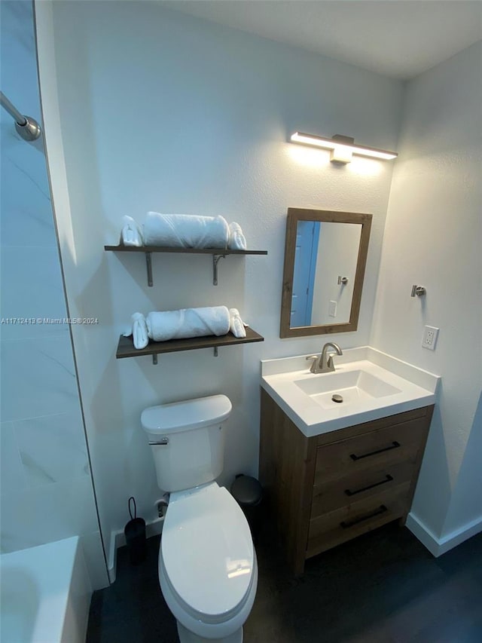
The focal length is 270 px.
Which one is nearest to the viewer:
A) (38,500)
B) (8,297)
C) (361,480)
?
(8,297)

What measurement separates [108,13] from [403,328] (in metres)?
1.96

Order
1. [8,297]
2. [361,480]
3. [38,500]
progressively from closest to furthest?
[8,297] < [38,500] < [361,480]

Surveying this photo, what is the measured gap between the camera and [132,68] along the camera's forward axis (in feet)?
3.44

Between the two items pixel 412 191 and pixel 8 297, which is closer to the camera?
pixel 8 297

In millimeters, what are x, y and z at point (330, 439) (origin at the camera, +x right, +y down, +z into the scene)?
(396, 521, 1185)

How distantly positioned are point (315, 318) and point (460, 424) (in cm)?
88

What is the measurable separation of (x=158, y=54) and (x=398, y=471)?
7.39 ft

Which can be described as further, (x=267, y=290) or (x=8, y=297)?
(x=267, y=290)

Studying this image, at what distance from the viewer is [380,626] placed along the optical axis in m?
1.18

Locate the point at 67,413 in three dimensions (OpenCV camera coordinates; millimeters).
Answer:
(-680, 360, 1046)

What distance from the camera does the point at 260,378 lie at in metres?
1.55

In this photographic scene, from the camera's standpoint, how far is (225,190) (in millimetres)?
1259

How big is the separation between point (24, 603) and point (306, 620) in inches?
45.5

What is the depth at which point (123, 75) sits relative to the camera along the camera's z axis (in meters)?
1.04

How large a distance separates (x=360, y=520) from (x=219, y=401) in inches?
38.4

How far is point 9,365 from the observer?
0.95 m

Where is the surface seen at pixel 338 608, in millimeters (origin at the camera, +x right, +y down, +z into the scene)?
(451, 1327, 1234)

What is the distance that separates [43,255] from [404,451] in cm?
186

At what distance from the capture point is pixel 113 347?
124cm

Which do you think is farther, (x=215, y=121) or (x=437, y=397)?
(x=437, y=397)

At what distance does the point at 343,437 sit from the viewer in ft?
3.97

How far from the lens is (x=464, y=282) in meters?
1.26
